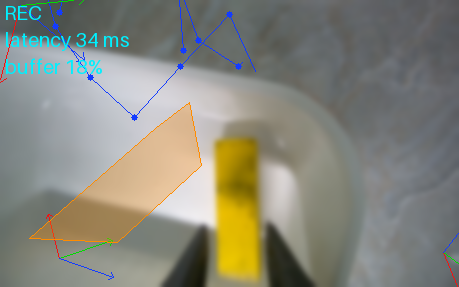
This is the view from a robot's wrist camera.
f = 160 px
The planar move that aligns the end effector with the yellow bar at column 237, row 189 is 2 mm right and 13 mm up.
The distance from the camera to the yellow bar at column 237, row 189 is 108 mm.
